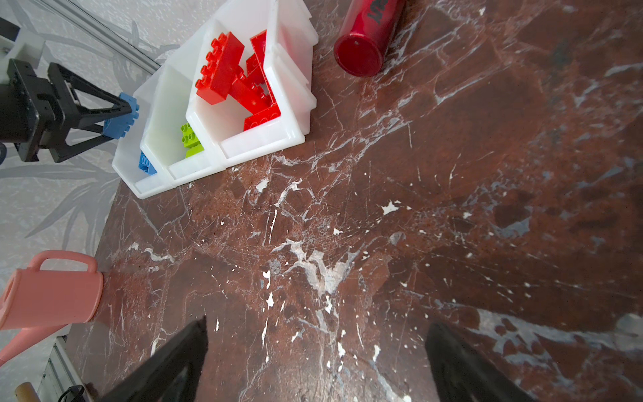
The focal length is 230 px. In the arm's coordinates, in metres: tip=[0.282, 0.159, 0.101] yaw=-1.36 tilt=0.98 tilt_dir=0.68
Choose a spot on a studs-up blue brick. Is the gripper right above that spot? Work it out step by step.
Studs-up blue brick: at (117, 126)
Where the gripper would land: (381, 315)
Gap right in the image ≈ -0.338 m
Gap up in the image ≈ 0.236 m
Image right, in the arm's axes = (cos(yaw), sin(yaw)) = (cos(-1.36), sin(-1.36)) = (0.209, -0.978)
Image up, in the arm's axes = (-sin(yaw), cos(yaw)) = (0.978, 0.209)
Move = gap right × image right + gap up × image up = -0.338 × (0.209, -0.978) + 0.236 × (0.978, 0.209) = (0.160, 0.380) m
Target = tip + move = (0.282, 0.159) + (0.160, 0.380) = (0.442, 0.539) m
Distance to move = √(0.160² + 0.380²) = 0.412 m
Lined up (within 0.02 m)? 0.412 ≥ 0.02, so no
